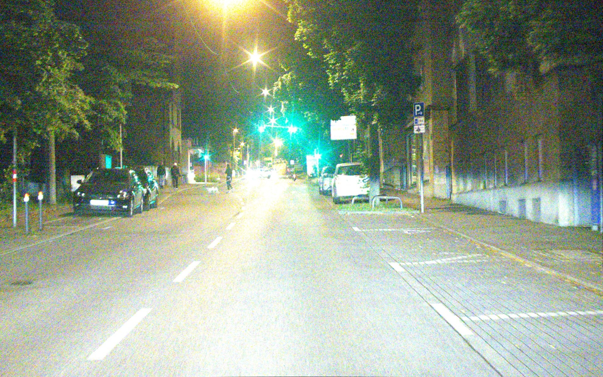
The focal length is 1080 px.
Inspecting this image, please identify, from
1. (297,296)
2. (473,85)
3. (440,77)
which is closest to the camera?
(297,296)

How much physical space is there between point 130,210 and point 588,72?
15.6 m

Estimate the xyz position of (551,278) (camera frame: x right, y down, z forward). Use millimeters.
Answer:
(3246, 1200, 13886)

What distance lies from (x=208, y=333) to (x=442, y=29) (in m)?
34.5

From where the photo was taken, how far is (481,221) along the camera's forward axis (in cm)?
2521

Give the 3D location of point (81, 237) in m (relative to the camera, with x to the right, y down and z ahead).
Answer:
(-4.49, 1.08, 22.19)

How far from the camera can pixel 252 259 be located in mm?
17123

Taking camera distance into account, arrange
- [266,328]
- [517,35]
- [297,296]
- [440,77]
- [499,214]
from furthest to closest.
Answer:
[440,77] > [499,214] > [517,35] > [297,296] > [266,328]

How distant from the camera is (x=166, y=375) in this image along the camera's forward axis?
306 inches

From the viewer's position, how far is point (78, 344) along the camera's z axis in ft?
29.3

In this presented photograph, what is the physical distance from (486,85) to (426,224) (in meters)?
7.91

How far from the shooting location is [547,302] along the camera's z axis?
38.2 ft

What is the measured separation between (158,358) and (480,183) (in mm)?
27152

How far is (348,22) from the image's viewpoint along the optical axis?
32.7 metres

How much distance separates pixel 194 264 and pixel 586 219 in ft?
32.2

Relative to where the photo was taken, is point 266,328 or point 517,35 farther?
point 517,35

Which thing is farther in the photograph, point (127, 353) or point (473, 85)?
point (473, 85)

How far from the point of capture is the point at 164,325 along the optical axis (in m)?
10.1

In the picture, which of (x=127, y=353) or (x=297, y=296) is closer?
(x=127, y=353)

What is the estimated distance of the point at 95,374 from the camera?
25.4ft

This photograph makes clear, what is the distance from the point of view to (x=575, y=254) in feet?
54.2

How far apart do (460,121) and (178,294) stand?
86.0 feet

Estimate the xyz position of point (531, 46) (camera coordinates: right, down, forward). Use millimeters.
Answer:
(3723, -2193, 17240)
